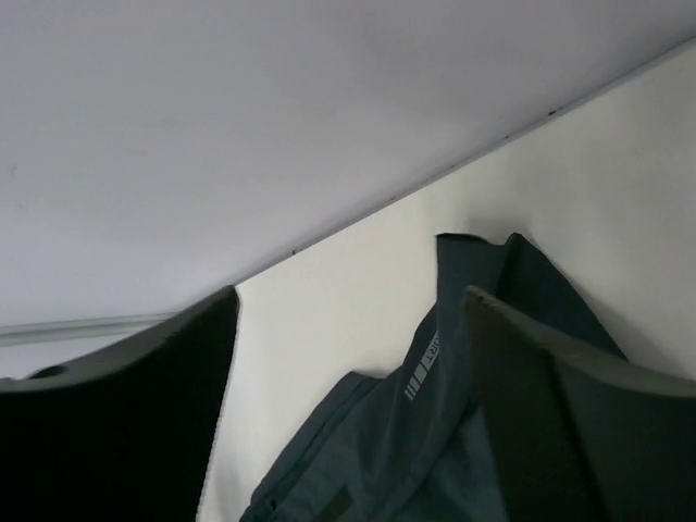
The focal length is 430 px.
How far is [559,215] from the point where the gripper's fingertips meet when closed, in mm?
158

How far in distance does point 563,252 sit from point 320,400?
27.8 centimetres

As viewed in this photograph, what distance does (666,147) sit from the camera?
20.2cm

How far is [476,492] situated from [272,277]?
0.33 meters

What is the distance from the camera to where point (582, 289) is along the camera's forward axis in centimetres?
22.9

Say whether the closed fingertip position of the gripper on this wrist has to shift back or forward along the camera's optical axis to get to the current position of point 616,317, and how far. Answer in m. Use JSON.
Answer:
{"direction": "forward", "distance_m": 0.065}

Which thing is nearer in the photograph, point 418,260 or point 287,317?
point 418,260

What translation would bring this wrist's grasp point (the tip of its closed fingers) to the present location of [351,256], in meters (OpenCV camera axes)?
(0.004, -0.015, 0.242)

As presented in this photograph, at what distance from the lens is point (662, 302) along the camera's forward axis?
19.9 cm

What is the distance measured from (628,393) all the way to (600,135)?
0.669ft

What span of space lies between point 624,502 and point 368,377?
11.99 inches

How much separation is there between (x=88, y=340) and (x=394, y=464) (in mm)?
707

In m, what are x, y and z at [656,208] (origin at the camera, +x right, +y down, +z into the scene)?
(0.151, -0.022, 0.204)

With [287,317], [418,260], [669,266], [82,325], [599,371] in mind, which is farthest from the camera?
[82,325]

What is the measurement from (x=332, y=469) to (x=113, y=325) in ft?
2.06

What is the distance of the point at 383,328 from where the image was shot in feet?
1.16

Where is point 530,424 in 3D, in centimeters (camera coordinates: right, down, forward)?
(4.2, 4.0, 9.7)

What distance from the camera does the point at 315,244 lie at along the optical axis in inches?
17.11

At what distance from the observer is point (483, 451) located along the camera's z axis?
252 millimetres

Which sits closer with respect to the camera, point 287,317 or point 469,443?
point 469,443

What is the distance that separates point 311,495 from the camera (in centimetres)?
39.6

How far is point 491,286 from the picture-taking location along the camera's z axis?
24.6cm

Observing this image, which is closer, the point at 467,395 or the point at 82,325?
the point at 467,395

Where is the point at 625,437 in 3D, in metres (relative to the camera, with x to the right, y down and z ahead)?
(0.042, 0.028, 0.062)

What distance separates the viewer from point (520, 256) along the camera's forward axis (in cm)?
25.4

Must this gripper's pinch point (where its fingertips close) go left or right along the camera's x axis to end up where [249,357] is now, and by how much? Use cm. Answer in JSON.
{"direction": "left", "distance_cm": 13.0}

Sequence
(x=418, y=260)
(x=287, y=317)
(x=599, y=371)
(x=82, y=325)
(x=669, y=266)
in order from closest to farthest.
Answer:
1. (x=599, y=371)
2. (x=669, y=266)
3. (x=418, y=260)
4. (x=287, y=317)
5. (x=82, y=325)
